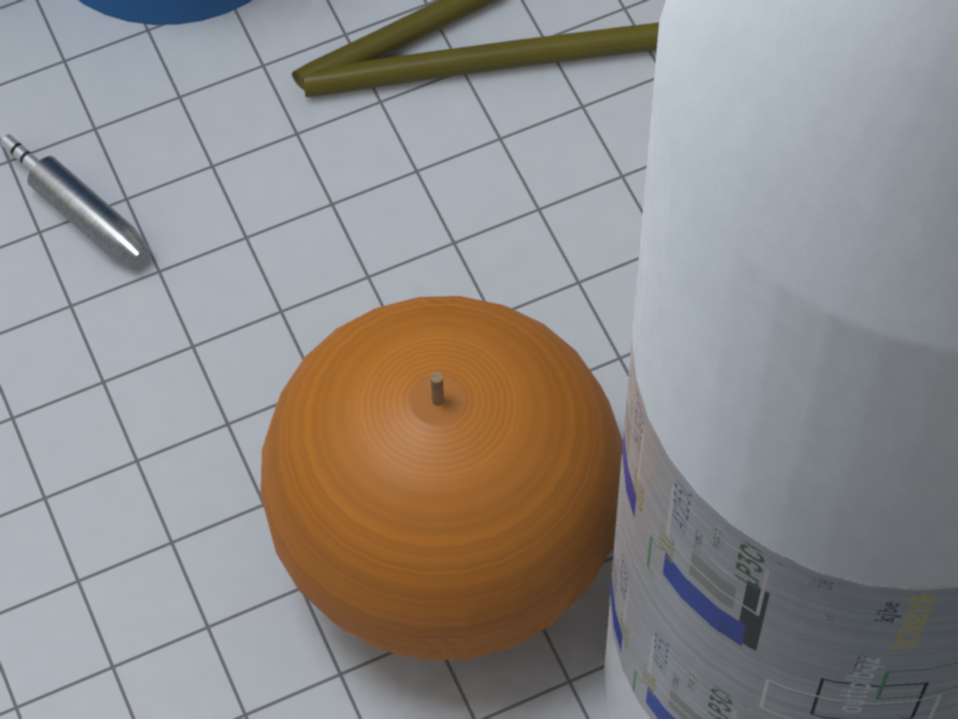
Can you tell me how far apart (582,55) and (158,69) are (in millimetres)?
108

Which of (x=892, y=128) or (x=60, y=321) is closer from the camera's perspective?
(x=892, y=128)

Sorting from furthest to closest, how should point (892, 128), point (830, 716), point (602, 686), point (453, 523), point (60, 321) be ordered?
point (60, 321) → point (602, 686) → point (453, 523) → point (830, 716) → point (892, 128)

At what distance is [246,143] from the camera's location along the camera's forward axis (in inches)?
23.67

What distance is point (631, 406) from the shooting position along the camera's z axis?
0.406m

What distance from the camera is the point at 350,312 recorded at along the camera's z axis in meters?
0.578

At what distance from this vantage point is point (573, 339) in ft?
1.882

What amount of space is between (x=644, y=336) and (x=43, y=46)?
286 mm

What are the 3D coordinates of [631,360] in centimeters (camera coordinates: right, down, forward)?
(2.5, 0.0, 40.2)

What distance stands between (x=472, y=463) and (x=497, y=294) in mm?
106

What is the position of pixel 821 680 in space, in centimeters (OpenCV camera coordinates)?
(5.9, 5.5, 41.6)

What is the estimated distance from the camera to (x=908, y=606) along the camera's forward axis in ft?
1.253

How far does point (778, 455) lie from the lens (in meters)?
0.352

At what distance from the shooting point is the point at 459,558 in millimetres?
482

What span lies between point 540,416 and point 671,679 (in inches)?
2.49

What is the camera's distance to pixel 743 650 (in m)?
0.419

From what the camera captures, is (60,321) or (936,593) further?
(60,321)
